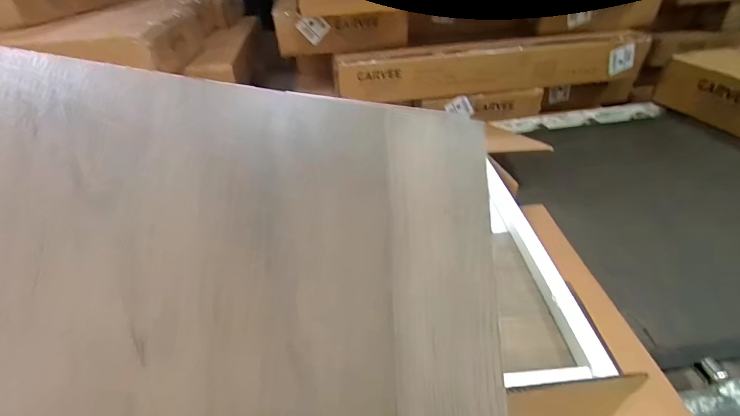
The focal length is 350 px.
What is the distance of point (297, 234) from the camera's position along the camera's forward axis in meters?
0.193

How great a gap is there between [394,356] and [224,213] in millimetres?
127

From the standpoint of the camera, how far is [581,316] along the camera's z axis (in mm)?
466

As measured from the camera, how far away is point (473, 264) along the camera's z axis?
0.242 meters

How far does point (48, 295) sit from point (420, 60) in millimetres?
1524

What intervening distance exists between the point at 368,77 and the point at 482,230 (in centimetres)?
138.4

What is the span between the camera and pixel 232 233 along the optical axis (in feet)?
0.588

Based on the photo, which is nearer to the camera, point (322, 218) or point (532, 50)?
point (322, 218)

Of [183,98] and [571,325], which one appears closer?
[183,98]

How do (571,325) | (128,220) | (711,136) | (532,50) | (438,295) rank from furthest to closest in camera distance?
(532,50)
(711,136)
(571,325)
(438,295)
(128,220)

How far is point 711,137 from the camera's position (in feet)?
4.006

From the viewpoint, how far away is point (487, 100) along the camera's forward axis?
164.6 cm

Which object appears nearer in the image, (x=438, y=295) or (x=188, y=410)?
(x=188, y=410)

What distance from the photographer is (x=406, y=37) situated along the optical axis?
5.187 feet

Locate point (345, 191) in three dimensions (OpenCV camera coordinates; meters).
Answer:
(-0.015, -0.010, 0.207)

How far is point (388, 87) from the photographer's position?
1538mm

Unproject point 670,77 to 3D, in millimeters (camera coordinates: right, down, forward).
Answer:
(1173, -508, 1385)

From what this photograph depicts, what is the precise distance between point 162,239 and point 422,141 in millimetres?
160

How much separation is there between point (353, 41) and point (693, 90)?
1325 mm

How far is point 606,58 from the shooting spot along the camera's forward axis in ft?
5.328

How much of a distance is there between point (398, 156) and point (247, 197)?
97 mm

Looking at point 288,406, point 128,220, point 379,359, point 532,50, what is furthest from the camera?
point 532,50

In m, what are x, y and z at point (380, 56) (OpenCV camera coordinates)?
(0.044, -0.624, 1.461)
